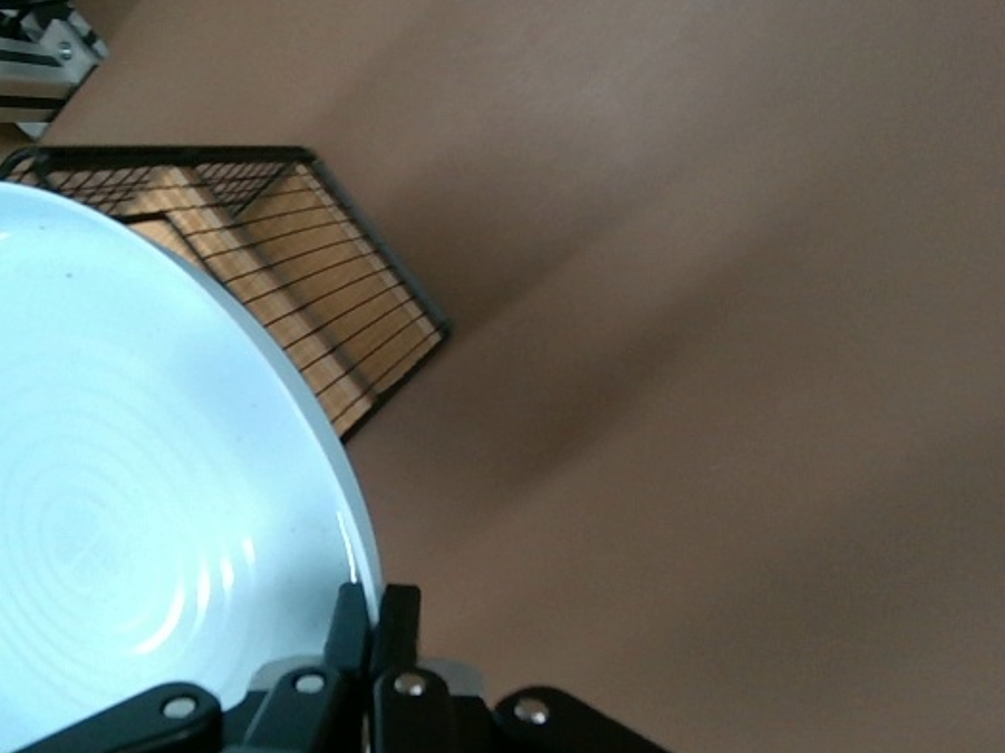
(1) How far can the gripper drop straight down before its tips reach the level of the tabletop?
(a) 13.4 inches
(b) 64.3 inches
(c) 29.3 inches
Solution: a
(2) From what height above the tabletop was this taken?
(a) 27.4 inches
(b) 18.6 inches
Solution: b
